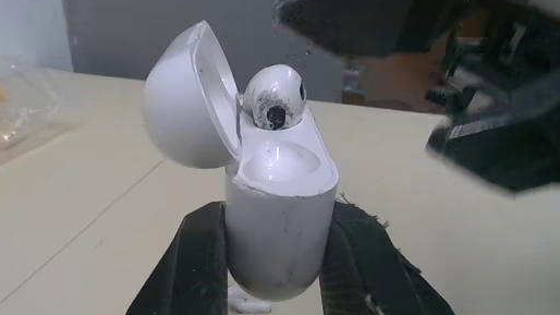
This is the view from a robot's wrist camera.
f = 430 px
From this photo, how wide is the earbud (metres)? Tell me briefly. Close to 0.012 m.
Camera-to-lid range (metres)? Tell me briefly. I'd estimate 0.071 m.
